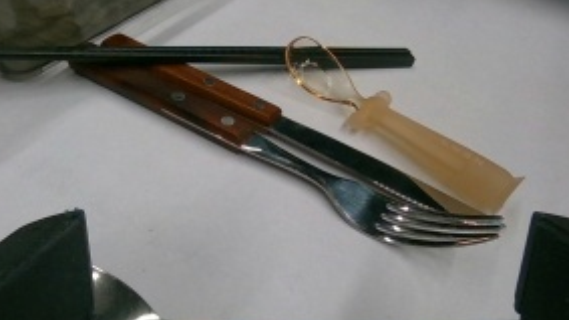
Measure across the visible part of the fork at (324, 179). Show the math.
True size ≈ 18.6 cm
Edges: (87, 78), (472, 242)
Size in pixels = √((472 − 87)² + (242 − 78)²) = 418 px
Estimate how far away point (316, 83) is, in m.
0.23
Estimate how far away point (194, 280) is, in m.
0.15
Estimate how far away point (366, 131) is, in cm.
21.2
